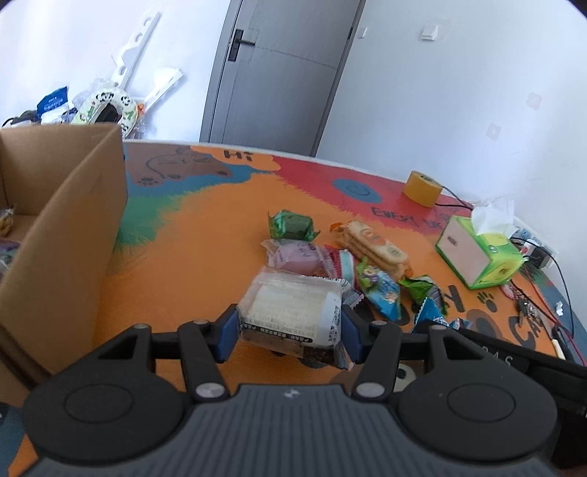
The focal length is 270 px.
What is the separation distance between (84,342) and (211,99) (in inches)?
70.87

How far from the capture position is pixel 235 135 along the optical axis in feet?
5.76

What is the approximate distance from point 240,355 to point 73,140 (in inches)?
8.82

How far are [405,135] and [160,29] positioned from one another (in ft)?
5.11

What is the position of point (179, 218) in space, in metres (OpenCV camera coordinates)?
(-0.115, -0.029, 0.267)

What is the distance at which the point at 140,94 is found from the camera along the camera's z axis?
1.36m

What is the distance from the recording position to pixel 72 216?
0.348ft

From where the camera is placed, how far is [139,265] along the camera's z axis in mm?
202

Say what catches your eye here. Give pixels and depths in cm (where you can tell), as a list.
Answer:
- cardboard box [62, 234]: 9.5 cm
- clear-wrapped white rice cracker pack [292, 316]

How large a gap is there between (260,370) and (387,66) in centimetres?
153.1

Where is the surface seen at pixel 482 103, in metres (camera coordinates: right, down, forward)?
(0.666, -0.491, 0.675)

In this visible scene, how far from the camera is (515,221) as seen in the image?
555 mm

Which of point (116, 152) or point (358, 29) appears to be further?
point (358, 29)

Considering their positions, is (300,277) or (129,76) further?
(129,76)

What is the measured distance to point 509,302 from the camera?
31.0 centimetres

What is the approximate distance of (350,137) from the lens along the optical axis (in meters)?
1.52

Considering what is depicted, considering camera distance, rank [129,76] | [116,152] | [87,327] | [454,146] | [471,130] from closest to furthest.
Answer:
[87,327] < [116,152] < [471,130] < [454,146] < [129,76]

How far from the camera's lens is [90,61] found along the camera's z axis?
3.562 ft
